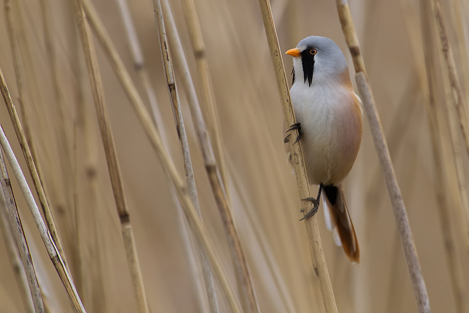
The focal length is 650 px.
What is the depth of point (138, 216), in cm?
46.8
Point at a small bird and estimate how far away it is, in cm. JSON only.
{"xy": [327, 129], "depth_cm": 34.2}
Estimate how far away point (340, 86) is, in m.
0.349
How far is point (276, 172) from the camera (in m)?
0.411
